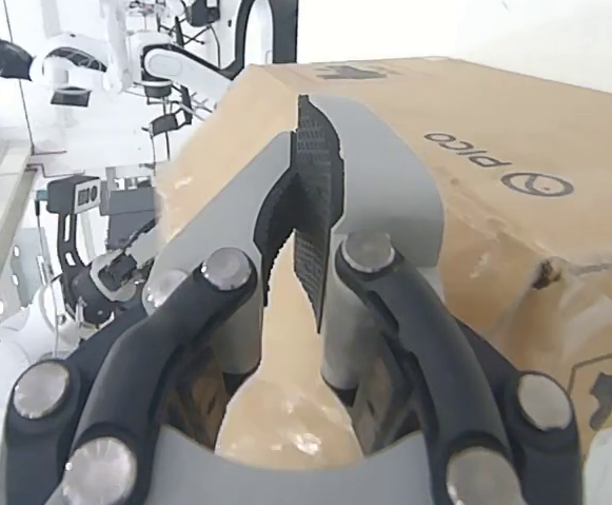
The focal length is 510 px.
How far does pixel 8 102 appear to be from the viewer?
20.651 feet

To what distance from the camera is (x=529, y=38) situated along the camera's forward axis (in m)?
0.285

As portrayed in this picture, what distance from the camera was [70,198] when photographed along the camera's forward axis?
0.501 meters

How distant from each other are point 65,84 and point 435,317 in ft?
7.403

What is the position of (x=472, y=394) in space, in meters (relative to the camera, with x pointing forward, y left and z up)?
(0.071, -0.021, -0.018)

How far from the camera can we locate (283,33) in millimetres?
2094

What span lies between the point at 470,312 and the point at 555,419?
5.0cm

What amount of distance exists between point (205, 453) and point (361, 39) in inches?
20.35

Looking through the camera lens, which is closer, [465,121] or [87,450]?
[87,450]

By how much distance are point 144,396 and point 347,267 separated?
0.035 metres

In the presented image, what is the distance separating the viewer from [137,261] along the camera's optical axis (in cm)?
50.8

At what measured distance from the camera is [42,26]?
5886 mm

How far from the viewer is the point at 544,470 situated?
0.227 ft

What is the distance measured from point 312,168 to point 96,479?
68 mm

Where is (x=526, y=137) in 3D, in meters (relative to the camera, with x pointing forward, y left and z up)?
(0.171, -0.075, 0.038)

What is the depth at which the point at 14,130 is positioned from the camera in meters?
6.547

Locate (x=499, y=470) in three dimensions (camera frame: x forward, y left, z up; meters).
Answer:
(0.064, -0.022, -0.025)

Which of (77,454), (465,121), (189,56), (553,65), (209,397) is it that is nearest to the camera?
(77,454)

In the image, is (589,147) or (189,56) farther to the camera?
(189,56)

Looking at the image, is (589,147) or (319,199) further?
(589,147)

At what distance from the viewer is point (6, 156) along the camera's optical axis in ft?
21.825

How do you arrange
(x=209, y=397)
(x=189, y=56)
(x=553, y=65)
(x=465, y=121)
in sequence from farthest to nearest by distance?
(x=189, y=56) > (x=553, y=65) > (x=465, y=121) > (x=209, y=397)

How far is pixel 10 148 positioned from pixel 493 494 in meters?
7.877
